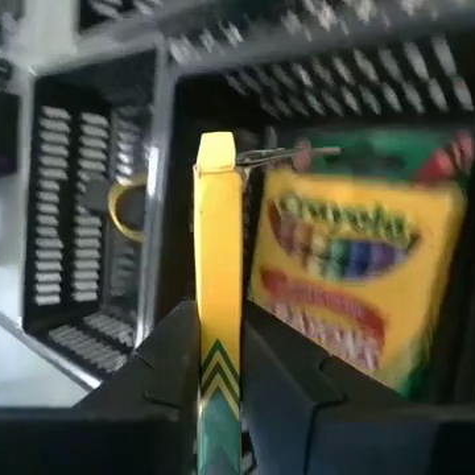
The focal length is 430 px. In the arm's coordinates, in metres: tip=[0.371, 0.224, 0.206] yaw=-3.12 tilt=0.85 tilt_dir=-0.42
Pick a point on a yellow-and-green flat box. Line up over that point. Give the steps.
Yellow-and-green flat box: pixel (217, 238)
Spot straight below the gripper: (327, 293)
Error right in the image ≈ 0.012 m (measured parallel to the ground, though from here the point appears left of the landing spot)
Error up in the image ≈ 0.020 m
Image right, in the arm's axes = (cos(yaw), sin(yaw)) = (cos(-3.12), sin(-3.12)) = (-1.000, -0.022)
Image up, in the arm's axes = (-sin(yaw), cos(yaw)) = (0.022, -1.000)
Move = error right * image right + error up * image up = 0.012 * (-1.000, -0.022) + 0.020 * (0.022, -1.000) = (-0.012, -0.020) m
New position = tip + move = (0.371, 0.224) + (-0.012, -0.020) = (0.359, 0.204) m
Distance to move = sqrt((-0.012)^2 + (-0.020)^2) = 0.023 m
Already lined up (within 0.02 m)? 0.023 >= 0.02, so no
